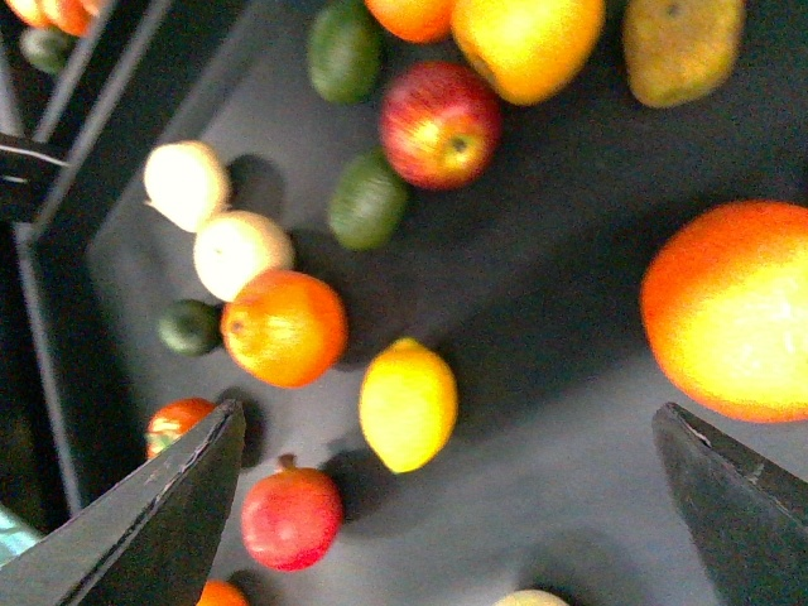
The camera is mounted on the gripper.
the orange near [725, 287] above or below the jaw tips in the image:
above
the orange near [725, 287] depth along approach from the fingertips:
0.103 meters
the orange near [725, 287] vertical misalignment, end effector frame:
down by 0.023 meters
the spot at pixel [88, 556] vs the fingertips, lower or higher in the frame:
lower
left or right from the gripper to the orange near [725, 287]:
right
